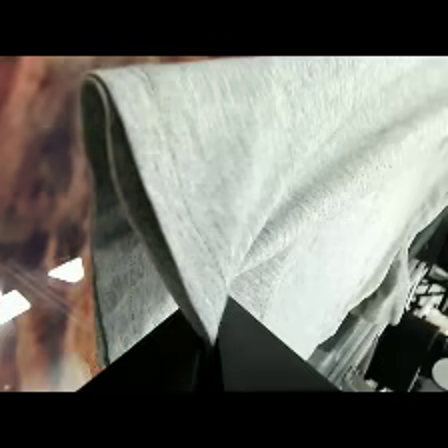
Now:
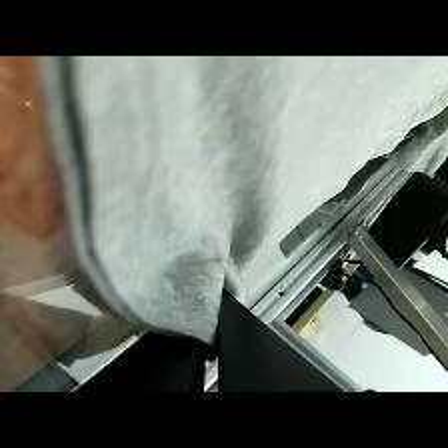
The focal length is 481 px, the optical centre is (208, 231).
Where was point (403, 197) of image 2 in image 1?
[389, 335]
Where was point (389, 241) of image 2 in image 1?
[390, 373]
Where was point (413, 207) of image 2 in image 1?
[400, 342]
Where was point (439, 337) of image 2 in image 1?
out of view
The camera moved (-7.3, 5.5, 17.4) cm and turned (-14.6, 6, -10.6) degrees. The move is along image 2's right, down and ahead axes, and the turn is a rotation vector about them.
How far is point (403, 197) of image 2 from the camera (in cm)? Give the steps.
Same point in image 1: (389, 335)
Lens distortion: small
With the camera's turn undone = (389, 335) rotated by (14.6, -6, 10.6) degrees = (320, 235)
Disparity in x = 320 − 403 = -83 px
Pixels from centre = 320 − 208 = 112 px
Depth = (focal length × move right − pixels from centre × move ahead) / disparity = (481 × (-7.3) − 112 × 17.4) / (-83) = (-3511.3 − 1948.8) / (-83) = -5460.1 / (-83) = 65.8 cm
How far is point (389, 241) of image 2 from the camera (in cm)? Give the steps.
Same point in image 1: (390, 373)
Lens distortion: small
With the camera's turn undone = (390, 373) rotated by (14.6, -6, 10.6) degrees = (312, 269)
Disparity in x = 312 − 389 = -77 px
Pixels from centre = 312 − 208 = 104 px
Depth = (focal length × move right − pixels from centre × move ahead) / disparity = (481 × (-7.3) − 104 × 17.4) / (-77) = (-3511.3 − 1809.6) / (-77) = -5320.9 / (-77) = 69.1 cm
